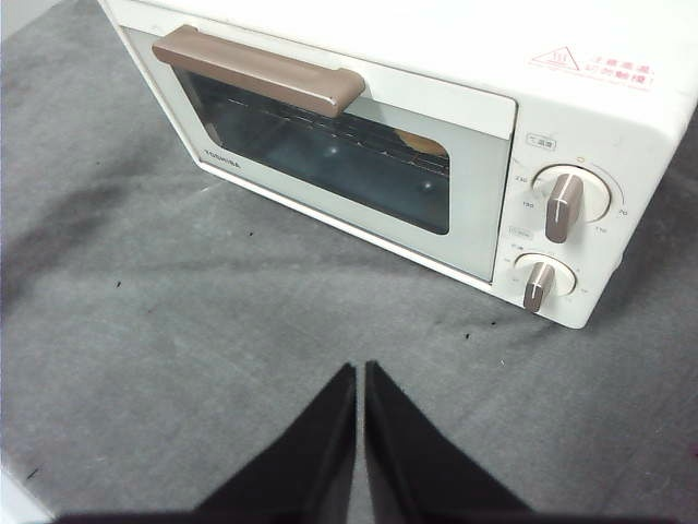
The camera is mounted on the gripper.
Which lies at the greater depth: the point at 87,74 or the point at 563,264?
the point at 87,74
What's the depth of the point at 394,411 in this frame? Give it in inches.
It's roughly 3.7 in from the lens.
Looking from the camera, how much further away is the point at 612,296 than the point at 314,51? Give it in inches.
Around 4.4 in deeper.
Please tell me the depth of the point at 104,28 as seen from the camera. Give it in inches.
28.6 in or so.
Please estimate how far the point at 394,411 lies from the point at 314,51. Give it in inches.
~8.9 in
